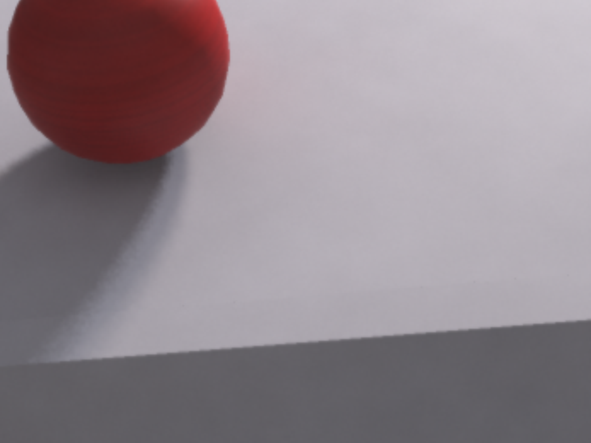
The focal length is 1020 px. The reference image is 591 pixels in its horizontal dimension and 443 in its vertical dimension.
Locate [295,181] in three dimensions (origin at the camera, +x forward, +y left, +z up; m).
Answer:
(0.304, 0.000, 0.012)

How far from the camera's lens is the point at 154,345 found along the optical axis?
260 millimetres

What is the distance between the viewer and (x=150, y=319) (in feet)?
0.874

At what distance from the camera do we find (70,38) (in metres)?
0.272

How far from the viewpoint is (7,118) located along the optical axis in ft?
1.102

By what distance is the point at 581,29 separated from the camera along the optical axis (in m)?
0.354

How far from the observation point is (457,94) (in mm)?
331

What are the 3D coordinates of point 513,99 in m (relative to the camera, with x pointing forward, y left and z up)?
(0.328, -0.068, 0.038)

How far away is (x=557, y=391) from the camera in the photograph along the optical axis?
10.97 inches

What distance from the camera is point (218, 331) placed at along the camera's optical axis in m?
0.262

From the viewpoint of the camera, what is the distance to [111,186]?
1.008 feet
